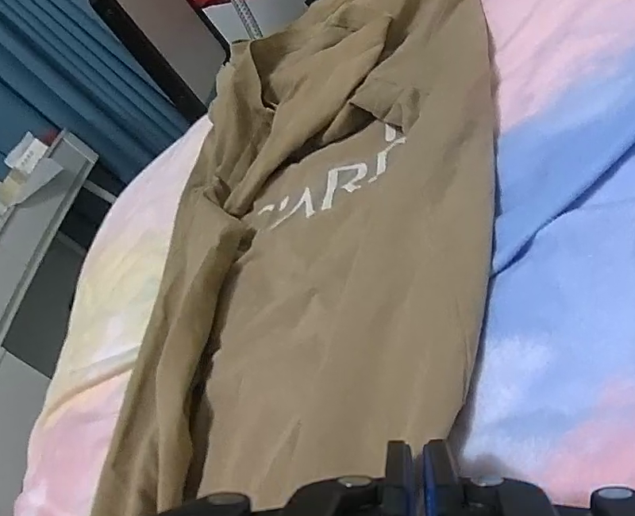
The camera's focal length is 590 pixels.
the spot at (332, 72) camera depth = 43 cm
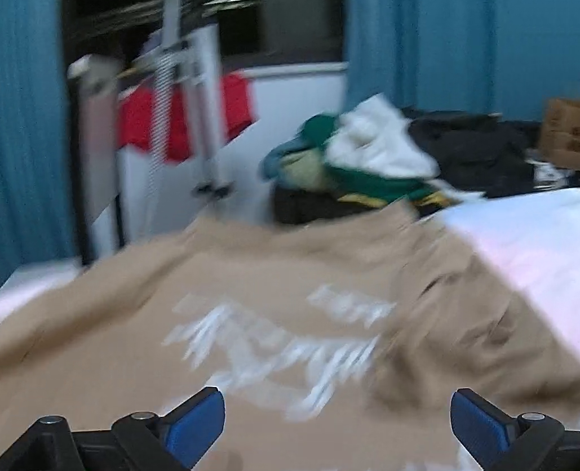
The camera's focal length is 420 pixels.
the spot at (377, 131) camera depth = 115 cm
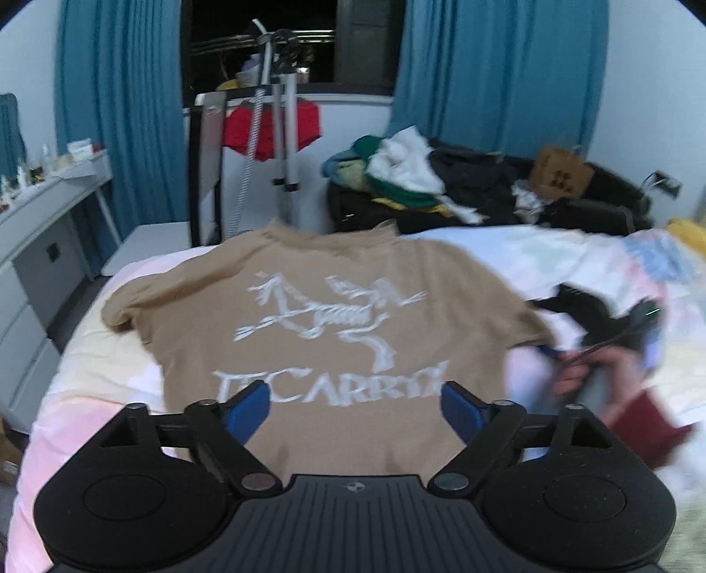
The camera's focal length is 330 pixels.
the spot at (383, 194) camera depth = 125 cm
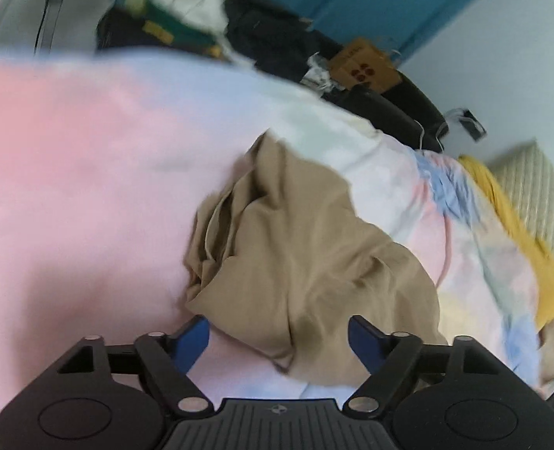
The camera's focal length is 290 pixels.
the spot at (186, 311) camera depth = 14 cm
